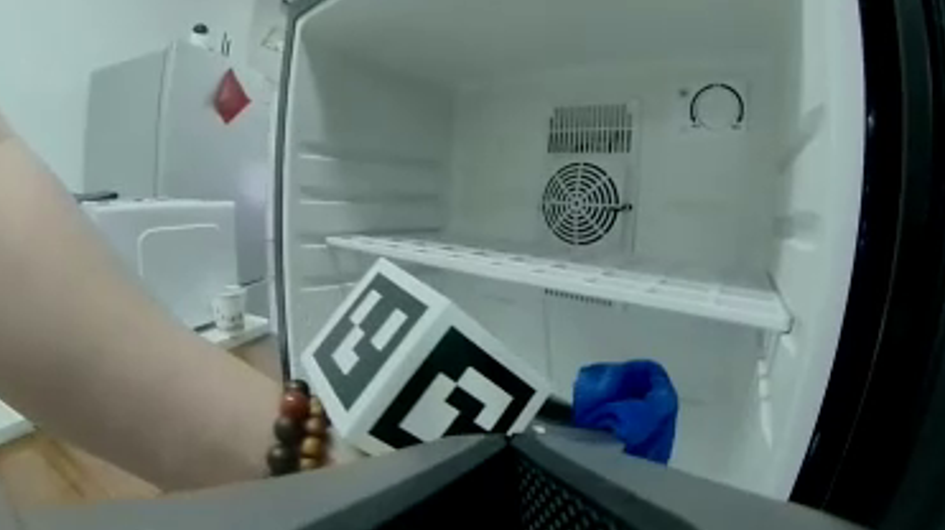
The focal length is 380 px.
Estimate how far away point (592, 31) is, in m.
0.281
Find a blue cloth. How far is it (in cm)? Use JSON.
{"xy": [615, 393], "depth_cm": 24.2}
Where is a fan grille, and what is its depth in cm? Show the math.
Position in the image: (582, 202)
Opposite edges: (552, 175), (608, 231)
Apparent size = sqrt((608 - 552)^2 + (231 - 175)^2) = 79 px
Real size ≈ 7.9 cm
Distance = focal length * real size / apparent size = 380 * 7.9 / 79 = 38.0 cm
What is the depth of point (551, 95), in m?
0.389
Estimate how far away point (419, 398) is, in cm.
13.5
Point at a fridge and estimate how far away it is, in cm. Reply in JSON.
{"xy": [174, 131], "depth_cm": 97.0}
